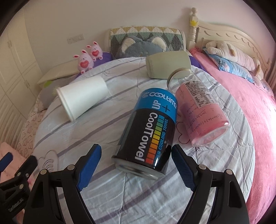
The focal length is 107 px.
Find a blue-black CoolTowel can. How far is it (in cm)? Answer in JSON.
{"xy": [151, 130], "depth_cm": 10.6}
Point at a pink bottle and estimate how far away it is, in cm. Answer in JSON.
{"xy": [200, 110], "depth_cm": 12.1}
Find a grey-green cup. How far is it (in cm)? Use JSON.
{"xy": [168, 65], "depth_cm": 21.6}
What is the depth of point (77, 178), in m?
0.060
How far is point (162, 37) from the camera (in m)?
0.711
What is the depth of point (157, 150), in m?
0.097
